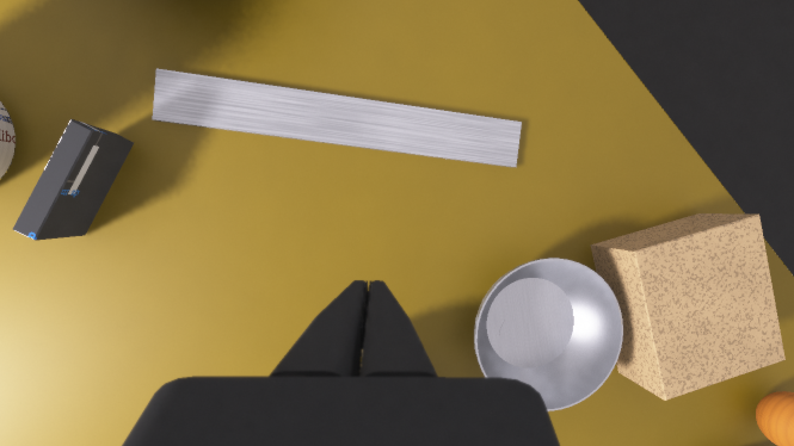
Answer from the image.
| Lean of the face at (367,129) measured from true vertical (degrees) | 90° |
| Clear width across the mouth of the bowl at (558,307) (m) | 0.10 metres |
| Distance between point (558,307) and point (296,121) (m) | 0.22 metres |
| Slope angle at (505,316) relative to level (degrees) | 0° |
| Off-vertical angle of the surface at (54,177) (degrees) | 90° |
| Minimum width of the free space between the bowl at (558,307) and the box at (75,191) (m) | 0.24 metres |
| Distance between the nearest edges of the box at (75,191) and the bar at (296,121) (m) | 0.02 metres |
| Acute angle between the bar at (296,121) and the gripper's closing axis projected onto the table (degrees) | 6° |
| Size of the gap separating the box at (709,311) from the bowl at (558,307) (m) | 0.01 metres |
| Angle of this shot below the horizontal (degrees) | 84° |
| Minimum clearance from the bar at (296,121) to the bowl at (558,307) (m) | 0.07 metres |
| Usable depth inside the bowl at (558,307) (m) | 0.03 metres |
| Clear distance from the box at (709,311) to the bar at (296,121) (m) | 0.08 metres |
